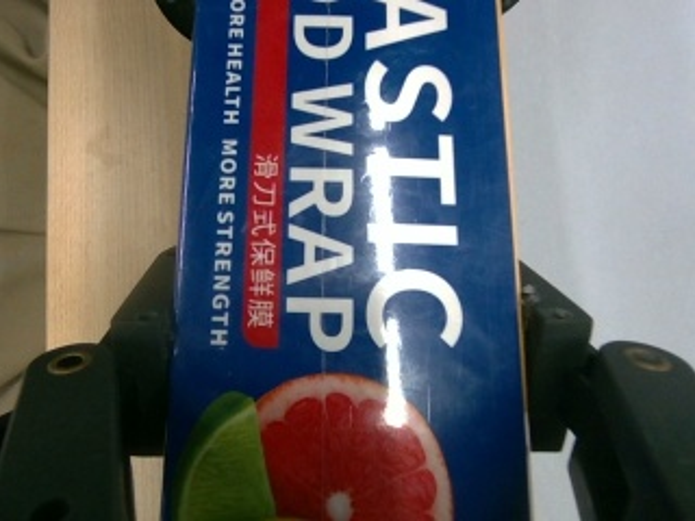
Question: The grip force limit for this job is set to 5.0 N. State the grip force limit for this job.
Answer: 5.0 N

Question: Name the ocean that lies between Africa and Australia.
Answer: The Indian Ocean lies between Africa and Australia.

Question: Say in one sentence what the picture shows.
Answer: A black gripper is holding a blue box of plastic food wrap up close to the camera.

Question: I want to know how far the spot at (431,59) is from the camera. In centimetres, please. Digits only.
Answer: 8

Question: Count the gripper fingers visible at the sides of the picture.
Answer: There are two gripper fingers, one on each side.

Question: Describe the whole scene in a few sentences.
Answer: A blue box of plastic food wrap, printed with white lettering, a red strip and pictures of citrus fruit, is held between two black gripper fingers. Behind it are a light wood-coloured surface on the left and a plain pale grey-white surface on the right. Some beige material shows at the far left edge.

